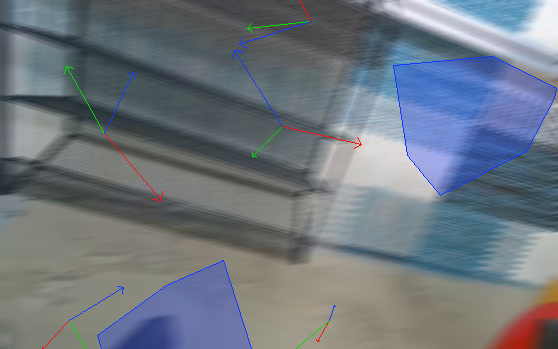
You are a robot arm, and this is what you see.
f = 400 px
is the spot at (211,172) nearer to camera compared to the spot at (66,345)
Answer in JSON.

{"value": false}

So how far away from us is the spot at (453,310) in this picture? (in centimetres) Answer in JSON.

{"value_cm": 61.7}

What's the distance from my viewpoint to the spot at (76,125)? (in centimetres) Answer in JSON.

{"value_cm": 56.9}

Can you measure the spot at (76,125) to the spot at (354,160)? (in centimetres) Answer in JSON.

{"value_cm": 37.9}

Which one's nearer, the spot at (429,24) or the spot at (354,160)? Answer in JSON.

{"value": "spot at (429,24)"}

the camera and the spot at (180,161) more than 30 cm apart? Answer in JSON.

{"value": true}

